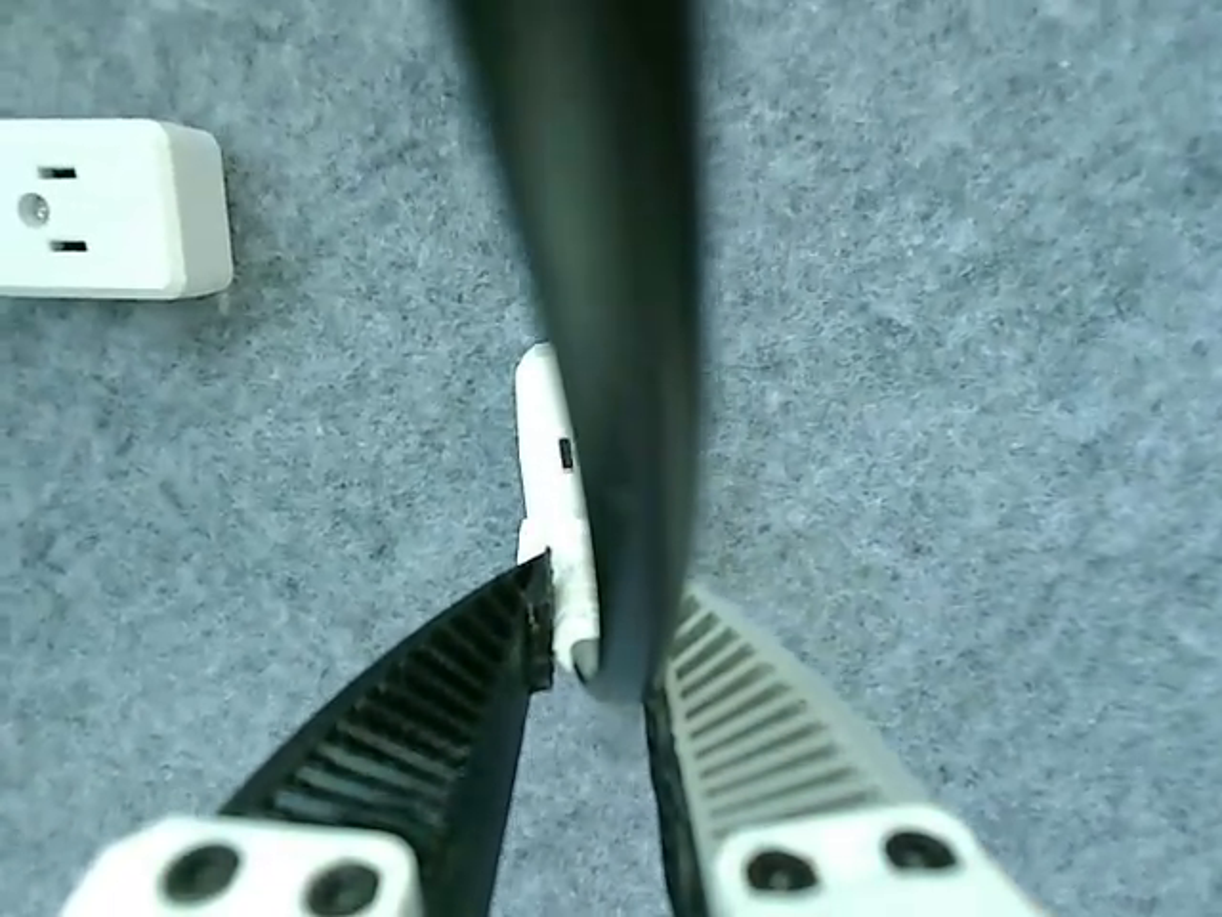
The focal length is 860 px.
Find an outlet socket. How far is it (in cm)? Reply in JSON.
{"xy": [105, 213], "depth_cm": 14.2}
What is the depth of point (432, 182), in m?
0.159
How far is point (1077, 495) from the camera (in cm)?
17.2
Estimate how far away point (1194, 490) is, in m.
0.170
